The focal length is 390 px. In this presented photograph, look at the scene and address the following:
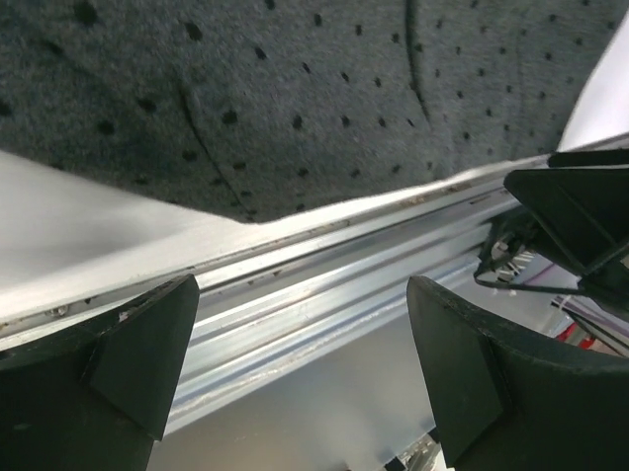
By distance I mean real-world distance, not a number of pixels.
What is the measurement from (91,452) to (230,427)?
232 millimetres

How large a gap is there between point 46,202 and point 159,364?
0.070 metres

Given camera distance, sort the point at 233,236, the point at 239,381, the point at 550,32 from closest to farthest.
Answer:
the point at 233,236
the point at 550,32
the point at 239,381

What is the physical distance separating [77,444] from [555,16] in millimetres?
279

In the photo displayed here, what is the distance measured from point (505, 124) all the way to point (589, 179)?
63 millimetres

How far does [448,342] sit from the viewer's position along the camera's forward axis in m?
0.103

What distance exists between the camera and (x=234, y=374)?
256 millimetres

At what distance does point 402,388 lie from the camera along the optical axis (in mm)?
472

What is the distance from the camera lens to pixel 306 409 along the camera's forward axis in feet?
1.143

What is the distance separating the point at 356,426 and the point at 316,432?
0.079 meters

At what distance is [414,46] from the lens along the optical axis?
166 millimetres

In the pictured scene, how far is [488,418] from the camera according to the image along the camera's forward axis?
80mm

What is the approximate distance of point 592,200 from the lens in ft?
0.750

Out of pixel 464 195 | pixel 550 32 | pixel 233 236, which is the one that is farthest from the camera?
pixel 464 195

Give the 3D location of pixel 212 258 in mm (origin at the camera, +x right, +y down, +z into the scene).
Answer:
(-50, 11, 189)

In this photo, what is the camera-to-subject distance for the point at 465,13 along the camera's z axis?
0.585 feet

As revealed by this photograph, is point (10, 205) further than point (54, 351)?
Yes

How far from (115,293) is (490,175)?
0.286 meters

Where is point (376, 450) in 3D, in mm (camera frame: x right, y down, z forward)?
(90, 316, 558)

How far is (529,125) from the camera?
23.1 cm

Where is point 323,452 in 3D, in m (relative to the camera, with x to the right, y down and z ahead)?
(0.011, 0.249, 0.436)

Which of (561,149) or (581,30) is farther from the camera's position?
(561,149)

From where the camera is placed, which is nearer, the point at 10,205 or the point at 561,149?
the point at 10,205
